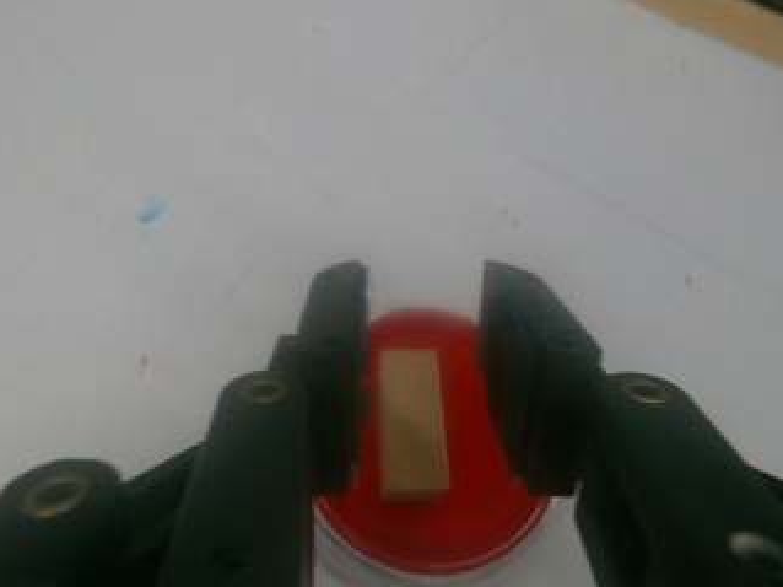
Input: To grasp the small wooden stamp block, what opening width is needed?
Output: About 1.6 cm
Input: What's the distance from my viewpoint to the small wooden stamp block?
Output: About 12.9 cm
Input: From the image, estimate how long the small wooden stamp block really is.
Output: About 3.6 cm
